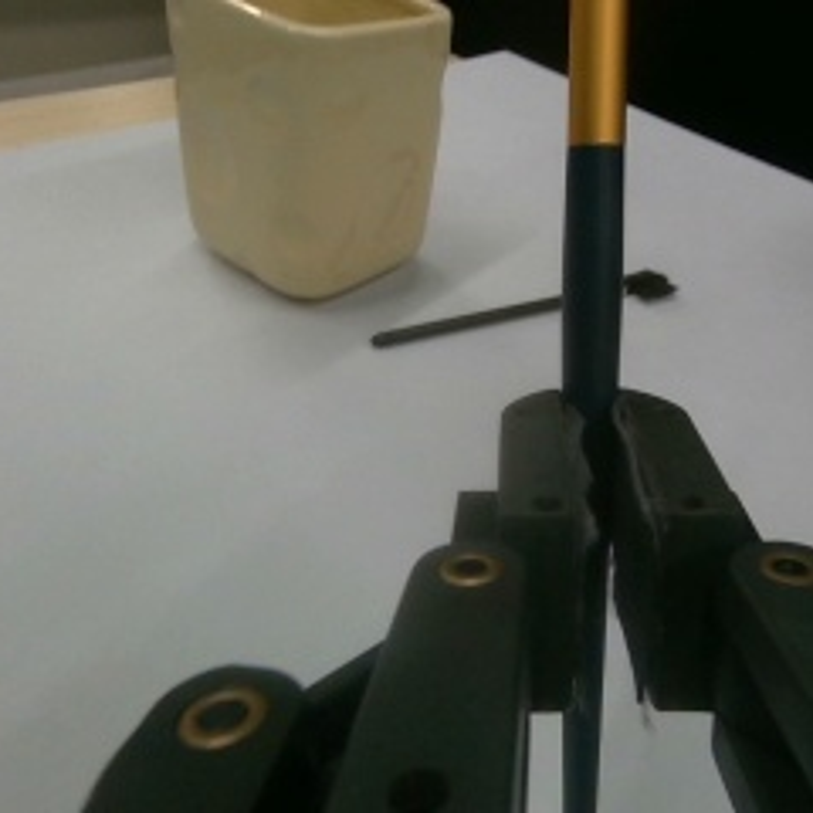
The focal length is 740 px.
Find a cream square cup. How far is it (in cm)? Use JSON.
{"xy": [306, 76], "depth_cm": 24.3}
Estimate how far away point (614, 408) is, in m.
0.090
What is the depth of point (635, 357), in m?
0.328
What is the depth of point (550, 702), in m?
0.075
